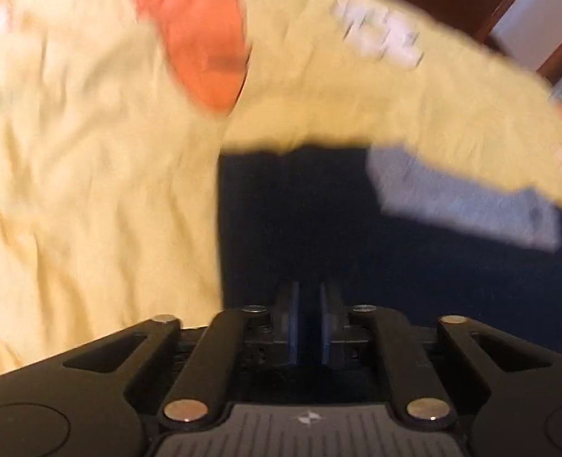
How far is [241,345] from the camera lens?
0.088 metres

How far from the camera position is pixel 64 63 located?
0.196 metres

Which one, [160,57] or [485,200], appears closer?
[160,57]

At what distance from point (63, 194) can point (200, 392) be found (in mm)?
143

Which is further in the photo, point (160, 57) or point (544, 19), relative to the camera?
point (544, 19)

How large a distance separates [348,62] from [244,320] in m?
0.268

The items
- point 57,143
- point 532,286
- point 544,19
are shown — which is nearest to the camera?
point 57,143

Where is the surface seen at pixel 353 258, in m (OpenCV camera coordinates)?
(0.039, 0.016, 0.219)

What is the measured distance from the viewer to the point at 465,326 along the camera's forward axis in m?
0.088

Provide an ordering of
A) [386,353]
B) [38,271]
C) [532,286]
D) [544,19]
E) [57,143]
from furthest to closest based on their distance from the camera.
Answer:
[544,19] > [532,286] > [57,143] > [38,271] > [386,353]

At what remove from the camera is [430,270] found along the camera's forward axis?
0.234 meters

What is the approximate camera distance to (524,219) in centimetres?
30.7

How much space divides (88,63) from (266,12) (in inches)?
6.25

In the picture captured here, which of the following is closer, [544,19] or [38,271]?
[38,271]

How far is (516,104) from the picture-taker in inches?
16.50

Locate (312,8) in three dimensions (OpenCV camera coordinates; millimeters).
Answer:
(26, -196, 332)

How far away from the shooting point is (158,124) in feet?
0.703

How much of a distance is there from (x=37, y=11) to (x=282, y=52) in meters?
0.177

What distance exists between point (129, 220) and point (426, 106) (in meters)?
0.259

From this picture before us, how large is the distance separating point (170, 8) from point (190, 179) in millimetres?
141

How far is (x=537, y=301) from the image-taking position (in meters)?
0.250

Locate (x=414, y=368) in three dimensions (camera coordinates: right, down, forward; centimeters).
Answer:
(2.4, 2.7, 7.2)

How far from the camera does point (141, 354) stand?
80 mm
